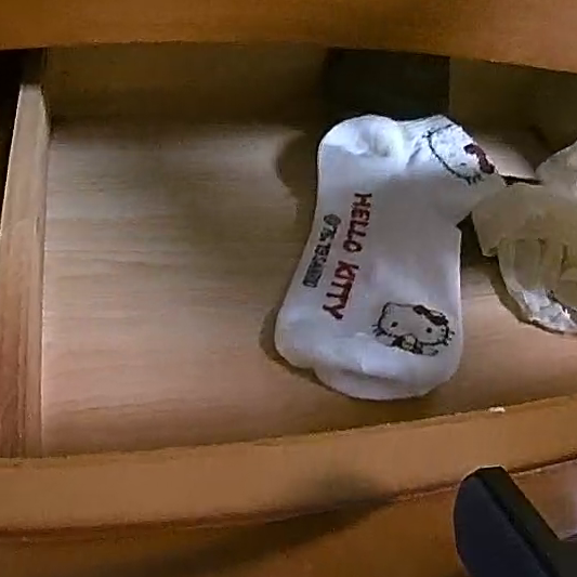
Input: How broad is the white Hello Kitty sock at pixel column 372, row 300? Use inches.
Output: 2.9 inches
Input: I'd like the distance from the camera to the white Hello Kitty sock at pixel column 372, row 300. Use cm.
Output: 29.2 centimetres
